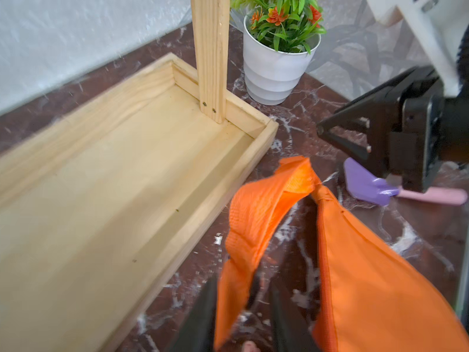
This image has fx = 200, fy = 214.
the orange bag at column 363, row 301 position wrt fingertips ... Right 13.9 cm / down 13.8 cm / forward 8.0 cm.
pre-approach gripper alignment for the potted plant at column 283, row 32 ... Right 5.6 cm / up 13.1 cm.
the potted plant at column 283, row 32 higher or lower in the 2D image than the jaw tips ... Higher.
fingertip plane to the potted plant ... 27.0 cm.
